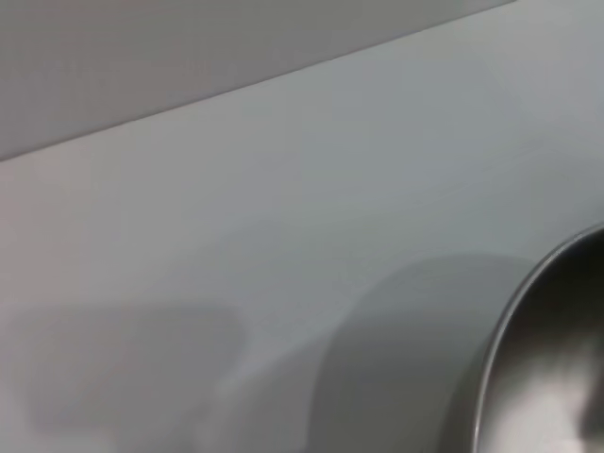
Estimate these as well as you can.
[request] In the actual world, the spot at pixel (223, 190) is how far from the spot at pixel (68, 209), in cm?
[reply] approx. 7.9 cm
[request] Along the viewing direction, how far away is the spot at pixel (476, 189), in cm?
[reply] approx. 34.6 cm
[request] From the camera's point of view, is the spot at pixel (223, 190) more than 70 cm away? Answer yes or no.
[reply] no
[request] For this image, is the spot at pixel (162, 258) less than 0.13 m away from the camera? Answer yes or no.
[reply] no
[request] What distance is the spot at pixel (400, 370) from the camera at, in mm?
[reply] approx. 275 mm
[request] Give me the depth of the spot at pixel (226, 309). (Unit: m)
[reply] approx. 0.277 m
